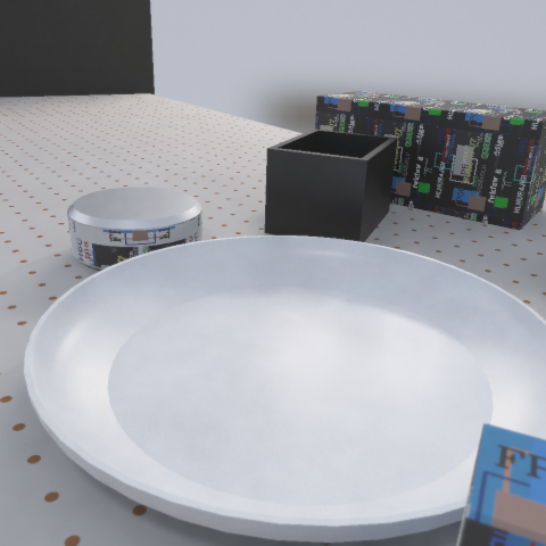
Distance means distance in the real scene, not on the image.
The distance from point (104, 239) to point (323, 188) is 6.1 in.
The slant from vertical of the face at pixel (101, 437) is 65°.
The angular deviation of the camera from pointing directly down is 67°.
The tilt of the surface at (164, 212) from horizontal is 1°.
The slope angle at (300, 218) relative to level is 90°.
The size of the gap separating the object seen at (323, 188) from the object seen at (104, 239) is 2.1 in.
